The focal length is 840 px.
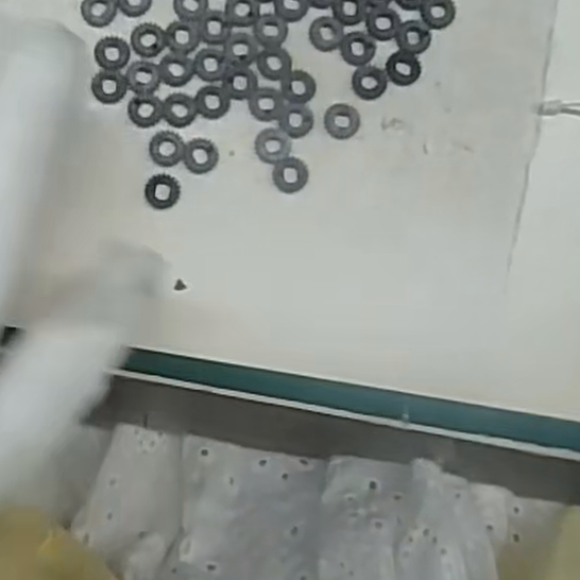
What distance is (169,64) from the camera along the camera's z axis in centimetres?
24.3

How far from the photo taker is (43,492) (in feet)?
1.203

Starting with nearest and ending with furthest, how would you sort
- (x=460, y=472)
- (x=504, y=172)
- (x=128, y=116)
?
(x=128, y=116), (x=504, y=172), (x=460, y=472)

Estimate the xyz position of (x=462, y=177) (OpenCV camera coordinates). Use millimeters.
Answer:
(51, -35, 261)

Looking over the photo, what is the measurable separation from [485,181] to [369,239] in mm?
40

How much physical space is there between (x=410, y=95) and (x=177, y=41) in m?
0.072

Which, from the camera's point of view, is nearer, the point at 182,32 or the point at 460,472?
the point at 182,32

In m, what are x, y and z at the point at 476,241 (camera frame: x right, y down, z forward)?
(0.055, -0.016, 0.264)

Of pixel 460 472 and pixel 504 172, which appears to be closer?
pixel 504 172

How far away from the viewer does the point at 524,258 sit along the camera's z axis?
266 mm

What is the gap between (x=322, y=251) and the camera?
0.832ft

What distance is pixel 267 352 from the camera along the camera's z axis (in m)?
0.252

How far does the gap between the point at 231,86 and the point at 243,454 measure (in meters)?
0.181

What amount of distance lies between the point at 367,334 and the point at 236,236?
48mm

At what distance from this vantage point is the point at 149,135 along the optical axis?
0.241 meters

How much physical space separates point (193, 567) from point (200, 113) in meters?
0.178

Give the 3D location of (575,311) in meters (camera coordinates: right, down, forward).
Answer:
(0.084, 0.005, 0.270)

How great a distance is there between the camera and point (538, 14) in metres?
0.265

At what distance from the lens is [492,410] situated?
267 millimetres

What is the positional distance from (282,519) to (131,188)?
0.537 ft

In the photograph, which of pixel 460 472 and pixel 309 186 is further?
pixel 460 472

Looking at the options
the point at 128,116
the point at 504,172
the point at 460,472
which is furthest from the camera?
the point at 460,472

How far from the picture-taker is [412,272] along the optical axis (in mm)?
261
